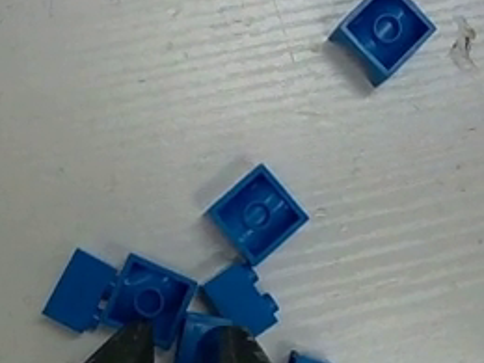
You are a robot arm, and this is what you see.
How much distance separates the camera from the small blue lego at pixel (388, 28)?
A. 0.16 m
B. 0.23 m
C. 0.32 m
A
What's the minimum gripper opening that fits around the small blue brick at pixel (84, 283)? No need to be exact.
0.01 m
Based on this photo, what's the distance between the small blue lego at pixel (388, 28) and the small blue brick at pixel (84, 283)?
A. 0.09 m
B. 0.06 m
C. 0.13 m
A
